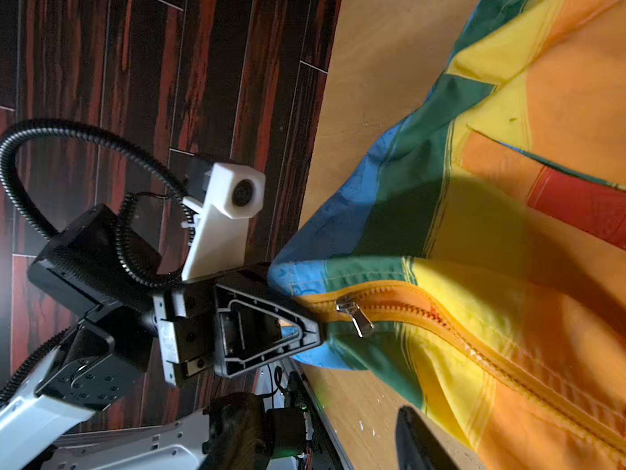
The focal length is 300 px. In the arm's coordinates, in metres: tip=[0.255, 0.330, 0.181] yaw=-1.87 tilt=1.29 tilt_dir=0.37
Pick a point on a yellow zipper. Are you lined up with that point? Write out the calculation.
Yellow zipper: pixel (397, 301)
Spot straight below the gripper: (549, 409)
Gap right in the picture ≈ -0.038 m
Gap up in the picture ≈ 0.051 m
Picture right, in the arm's axes = (cos(yaw), sin(yaw)) = (cos(-1.87), sin(-1.87)) = (-0.295, -0.956)
Picture up, in the arm's axes = (-sin(yaw), cos(yaw)) = (0.956, -0.295)
Move = gap right × picture right + gap up × picture up = -0.038 × (-0.295, -0.956) + 0.051 × (0.956, -0.295) = (0.060, 0.021) m
Goal = tip + move = (0.255, 0.330) + (0.060, 0.021) = (0.315, 0.351) m
Distance to move = √(0.060² + 0.021²) = 0.064 m
Lined up (within 0.02 m)? 0.064 ≥ 0.02, so no
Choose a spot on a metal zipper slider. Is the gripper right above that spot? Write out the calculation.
Metal zipper slider: pixel (346, 305)
Spot straight below the gripper: (549, 409)
Gap right in the picture ≈ -0.055 m
Gap up in the picture ≈ 0.051 m
Picture right, in the arm's axes = (cos(yaw), sin(yaw)) = (cos(-1.87), sin(-1.87)) = (-0.295, -0.956)
Picture up, in the arm's axes = (-sin(yaw), cos(yaw)) = (0.956, -0.295)
Move = gap right × picture right + gap up × picture up = -0.055 × (-0.295, -0.956) + 0.051 × (0.956, -0.295) = (0.065, 0.038) m
Goal = tip + move = (0.255, 0.330) + (0.065, 0.038) = (0.320, 0.368) m
Distance to move = √(0.065² + 0.038²) = 0.075 m
Lined up (within 0.02 m)? 0.075 ≥ 0.02, so no
